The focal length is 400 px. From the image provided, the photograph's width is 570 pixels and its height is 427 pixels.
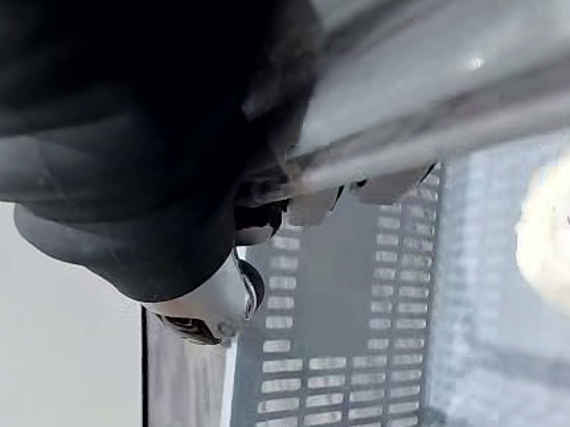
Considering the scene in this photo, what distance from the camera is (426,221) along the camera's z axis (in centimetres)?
35.4

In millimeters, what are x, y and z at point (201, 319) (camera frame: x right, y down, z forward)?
(-22, 27, 100)

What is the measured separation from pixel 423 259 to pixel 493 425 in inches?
5.20

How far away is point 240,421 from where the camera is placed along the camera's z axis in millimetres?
237

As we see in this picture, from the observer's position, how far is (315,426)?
273 mm

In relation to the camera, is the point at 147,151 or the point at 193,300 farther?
the point at 193,300

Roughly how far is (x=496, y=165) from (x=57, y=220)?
32.1cm

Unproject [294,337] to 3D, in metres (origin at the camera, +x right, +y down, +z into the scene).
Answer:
(0.006, 0.085, 0.268)

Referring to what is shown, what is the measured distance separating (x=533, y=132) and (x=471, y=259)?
30.0cm

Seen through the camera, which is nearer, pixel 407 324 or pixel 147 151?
pixel 147 151

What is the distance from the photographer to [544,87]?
0.05 meters

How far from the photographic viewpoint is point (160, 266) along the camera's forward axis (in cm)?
7.3

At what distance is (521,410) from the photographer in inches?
10.83

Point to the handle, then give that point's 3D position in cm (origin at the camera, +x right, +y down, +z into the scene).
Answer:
[458, 52], at (2.0, -1.8, 5.2)

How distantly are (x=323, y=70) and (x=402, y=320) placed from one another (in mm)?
300

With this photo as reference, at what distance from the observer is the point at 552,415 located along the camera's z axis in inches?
10.35

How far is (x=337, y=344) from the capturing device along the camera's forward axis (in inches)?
11.51

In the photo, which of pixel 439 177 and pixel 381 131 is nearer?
pixel 381 131
